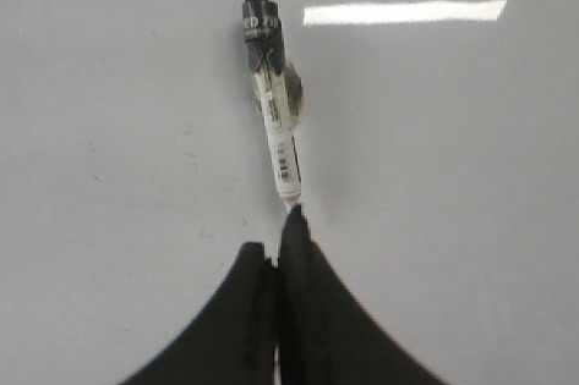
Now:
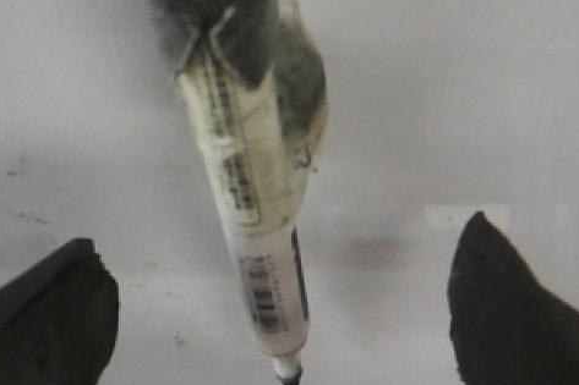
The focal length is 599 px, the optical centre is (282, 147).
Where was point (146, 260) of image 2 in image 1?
[233, 176]
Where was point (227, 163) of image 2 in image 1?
[269, 102]
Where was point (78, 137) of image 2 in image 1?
[212, 116]
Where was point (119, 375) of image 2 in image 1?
[216, 247]
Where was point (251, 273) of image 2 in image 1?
[278, 151]
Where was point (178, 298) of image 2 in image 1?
[245, 197]
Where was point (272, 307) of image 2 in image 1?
[286, 167]
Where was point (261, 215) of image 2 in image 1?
[281, 123]
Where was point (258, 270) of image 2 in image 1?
[280, 149]
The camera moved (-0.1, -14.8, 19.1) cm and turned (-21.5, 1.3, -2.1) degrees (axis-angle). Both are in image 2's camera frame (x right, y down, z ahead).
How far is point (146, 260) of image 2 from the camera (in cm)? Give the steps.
In image 1: (233, 176)
Lens distortion: small
With the camera's turn undone = (233, 176) rotated by (21.5, -1.3, 2.1) degrees = (219, -58)
Shift in y = -58 - 260 = -318 px
Pixels from centre = -58 - 147 = -205 px
Depth = (focal length · move down - pixels from centre · move ahead) / shift = (599 · (-14.8) - (-205) · 19.1) / (-318) = (-8865.2 - (-3915.5)) / (-318) = -4949.7 / (-318) = 15.6 cm
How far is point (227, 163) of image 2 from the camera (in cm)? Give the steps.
In image 1: (269, 102)
Lens distortion: small
With the camera's turn undone = (269, 102) rotated by (21.5, -1.3, 2.1) degrees = (259, -143)
Shift in y = -143 - 163 = -306 px
Pixels from centre = -143 - 147 = -290 px
Depth = (focal length · move down - pixels from centre · move ahead) / shift = (599 · (-14.8) - (-290) · 19.1) / (-306) = (-8865.2 - (-5539)) / (-306) = -3326.2 / (-306) = 10.9 cm
